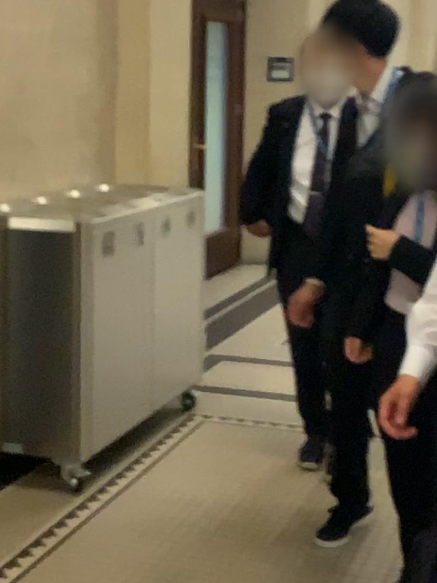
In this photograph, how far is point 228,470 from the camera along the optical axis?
4.42m

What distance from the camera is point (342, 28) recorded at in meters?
3.31

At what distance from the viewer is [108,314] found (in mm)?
4324

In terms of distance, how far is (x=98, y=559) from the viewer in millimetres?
3660

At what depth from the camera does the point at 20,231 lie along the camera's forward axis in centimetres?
410

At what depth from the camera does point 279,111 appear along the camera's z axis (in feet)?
14.3

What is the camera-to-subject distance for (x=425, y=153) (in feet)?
8.86

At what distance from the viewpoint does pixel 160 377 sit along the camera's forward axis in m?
5.01

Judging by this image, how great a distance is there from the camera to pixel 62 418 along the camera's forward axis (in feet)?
13.7
